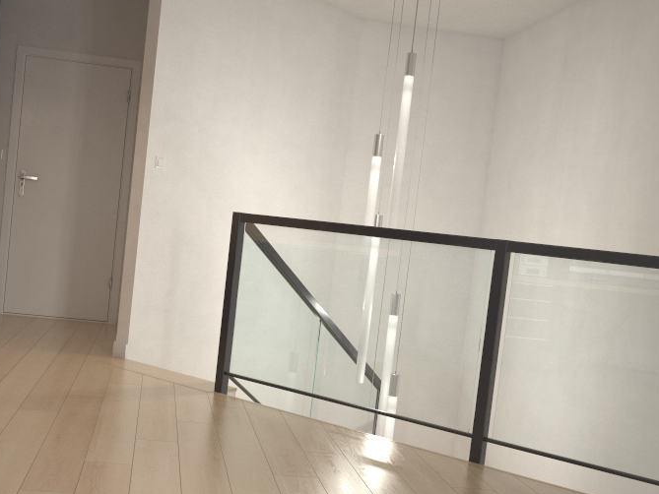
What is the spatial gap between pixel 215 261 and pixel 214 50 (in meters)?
1.43

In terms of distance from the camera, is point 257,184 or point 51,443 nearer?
point 51,443

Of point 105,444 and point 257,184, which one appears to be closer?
point 105,444

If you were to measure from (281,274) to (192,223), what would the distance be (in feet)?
4.77

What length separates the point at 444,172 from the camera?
7.47 m

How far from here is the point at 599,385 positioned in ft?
12.0

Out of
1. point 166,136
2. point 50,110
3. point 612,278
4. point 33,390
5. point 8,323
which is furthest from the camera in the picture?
point 50,110

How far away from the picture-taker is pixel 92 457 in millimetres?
3274

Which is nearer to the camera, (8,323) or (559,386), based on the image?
(559,386)

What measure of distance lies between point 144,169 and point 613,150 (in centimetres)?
290

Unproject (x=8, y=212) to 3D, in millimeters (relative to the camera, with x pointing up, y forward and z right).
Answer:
(280, 6802, -2552)

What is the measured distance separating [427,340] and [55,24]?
4.36m

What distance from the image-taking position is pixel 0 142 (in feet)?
22.2

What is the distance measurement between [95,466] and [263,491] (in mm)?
633

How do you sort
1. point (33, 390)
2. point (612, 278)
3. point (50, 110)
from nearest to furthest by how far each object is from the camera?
point (612, 278)
point (33, 390)
point (50, 110)

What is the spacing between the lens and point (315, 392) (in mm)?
4442

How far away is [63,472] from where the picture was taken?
304 centimetres

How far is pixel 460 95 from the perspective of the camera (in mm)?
7471

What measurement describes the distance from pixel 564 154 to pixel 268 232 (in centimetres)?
250

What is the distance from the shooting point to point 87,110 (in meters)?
6.89

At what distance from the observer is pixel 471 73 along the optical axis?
7.48 m

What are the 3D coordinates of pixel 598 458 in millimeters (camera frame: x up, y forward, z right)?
(-870, 3651, 1103)

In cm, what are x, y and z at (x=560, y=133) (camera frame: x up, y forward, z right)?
(79, 624, 161)
